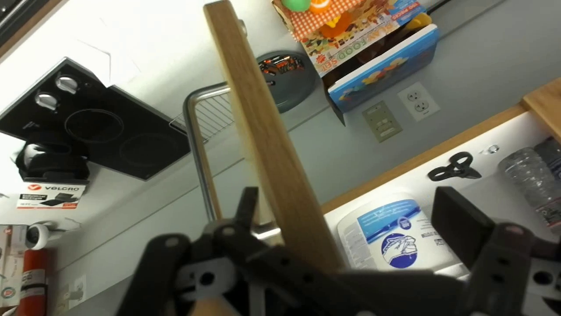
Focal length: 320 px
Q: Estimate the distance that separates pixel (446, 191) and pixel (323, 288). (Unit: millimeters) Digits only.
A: 96
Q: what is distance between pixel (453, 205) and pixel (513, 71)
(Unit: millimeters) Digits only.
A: 891
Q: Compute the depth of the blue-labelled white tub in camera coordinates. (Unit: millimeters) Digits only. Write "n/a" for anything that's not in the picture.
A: 531
